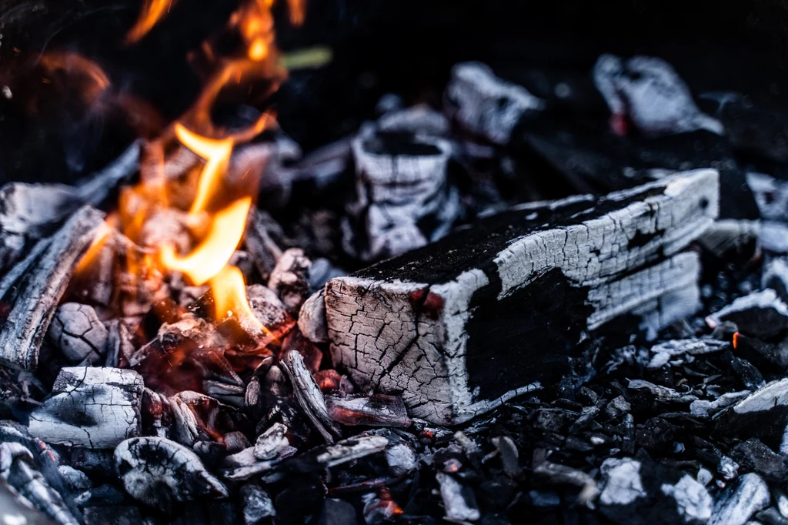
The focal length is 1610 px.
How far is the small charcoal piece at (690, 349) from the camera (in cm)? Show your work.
Edge pixels: (647, 366), (729, 343)
Real span ≈ 3.2 cm
Apparent span = √((729 − 647)² + (366 − 343)²) = 85 px
Distance from the camera = focal length × real span ÷ apparent span = 1610 × 3.2 ÷ 85 = 60.6 cm
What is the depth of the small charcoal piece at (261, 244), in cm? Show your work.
Edge pixels: (253, 207), (266, 281)
Real span ≈ 2.9 cm
Apparent span = √((266 − 253)² + (281 − 207)²) = 75 px
Distance from the camera = focal length × real span ÷ apparent span = 1610 × 2.9 ÷ 75 = 62.3 cm
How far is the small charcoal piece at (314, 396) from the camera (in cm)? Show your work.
Edge pixels: (286, 354), (335, 442)
Real span ≈ 3.5 cm
Apparent span = √((335 − 286)² + (442 − 354)²) = 101 px
Distance from the camera = focal length × real span ÷ apparent span = 1610 × 3.5 ÷ 101 = 55.8 cm
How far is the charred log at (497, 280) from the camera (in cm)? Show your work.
Edge pixels: (334, 364), (719, 203)
Real span ≈ 14.7 cm
Apparent span = √((719 − 334)² + (364 − 203)²) = 417 px
Distance from the camera = focal length × real span ÷ apparent span = 1610 × 14.7 ÷ 417 = 56.8 cm
